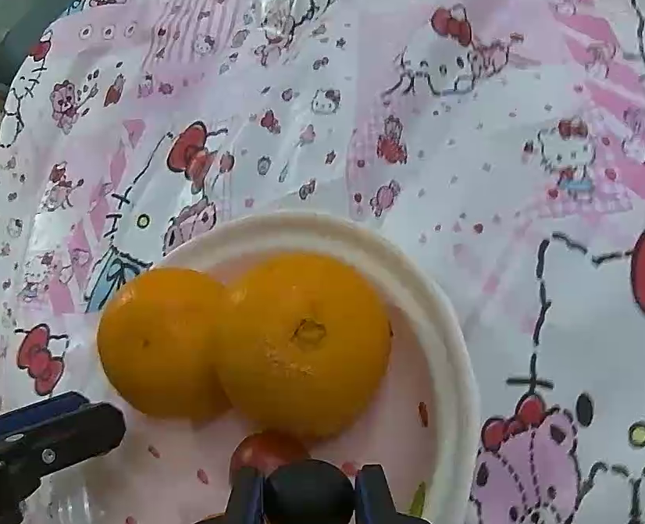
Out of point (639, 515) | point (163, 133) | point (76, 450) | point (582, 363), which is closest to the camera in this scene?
point (639, 515)

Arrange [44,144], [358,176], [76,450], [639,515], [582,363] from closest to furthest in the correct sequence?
[639,515], [582,363], [76,450], [358,176], [44,144]

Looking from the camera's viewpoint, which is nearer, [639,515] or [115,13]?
[639,515]

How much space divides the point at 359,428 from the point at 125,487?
12.3cm

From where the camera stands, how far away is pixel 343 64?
0.808 ft

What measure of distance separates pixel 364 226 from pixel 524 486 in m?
0.11

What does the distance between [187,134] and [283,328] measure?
206 millimetres

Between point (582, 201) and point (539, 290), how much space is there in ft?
0.12

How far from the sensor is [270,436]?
0.520 ft

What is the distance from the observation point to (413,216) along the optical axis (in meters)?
0.19

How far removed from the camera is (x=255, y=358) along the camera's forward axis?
0.15m

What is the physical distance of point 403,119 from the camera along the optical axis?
0.701 feet

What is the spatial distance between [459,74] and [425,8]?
61 millimetres

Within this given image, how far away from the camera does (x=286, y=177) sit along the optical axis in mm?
233

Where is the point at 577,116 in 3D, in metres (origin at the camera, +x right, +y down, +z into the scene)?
(0.100, -0.063, 0.169)

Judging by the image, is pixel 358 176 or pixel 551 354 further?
pixel 358 176

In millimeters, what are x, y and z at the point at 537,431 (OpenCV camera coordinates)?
(66, 48, 129)

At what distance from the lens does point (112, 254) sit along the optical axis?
28.1cm

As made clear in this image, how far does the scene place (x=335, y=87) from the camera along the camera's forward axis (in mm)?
241

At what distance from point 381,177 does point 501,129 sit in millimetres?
57

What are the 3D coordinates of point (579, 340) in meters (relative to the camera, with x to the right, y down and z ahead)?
(0.080, 0.021, 0.133)

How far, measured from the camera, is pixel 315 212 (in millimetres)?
200

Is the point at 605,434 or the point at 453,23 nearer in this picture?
the point at 605,434
